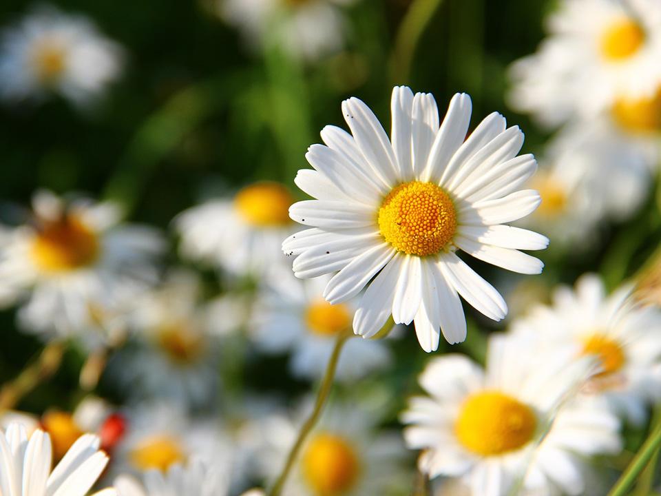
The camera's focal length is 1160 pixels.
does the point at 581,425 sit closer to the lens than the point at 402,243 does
No
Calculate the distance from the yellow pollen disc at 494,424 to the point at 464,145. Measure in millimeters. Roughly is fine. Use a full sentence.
The yellow pollen disc at 494,424 and the point at 464,145 are 58 mm apart.
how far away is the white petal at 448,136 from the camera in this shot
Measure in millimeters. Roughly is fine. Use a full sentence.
The range from the camera to the white petal at 448,136 is 192 mm.
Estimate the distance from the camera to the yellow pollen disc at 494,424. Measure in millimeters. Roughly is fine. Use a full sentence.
The yellow pollen disc at 494,424 appears at a camera distance of 220 mm.
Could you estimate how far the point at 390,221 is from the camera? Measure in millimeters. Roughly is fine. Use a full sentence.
From the viewpoint of this photo, the point at 390,221 is 193 mm away.
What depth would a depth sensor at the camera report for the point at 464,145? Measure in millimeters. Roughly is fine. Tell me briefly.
The point at 464,145 is at a depth of 191 mm.
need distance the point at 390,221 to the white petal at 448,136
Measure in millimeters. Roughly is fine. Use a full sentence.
Between the point at 390,221 and the white petal at 448,136, the distance is 17 mm.
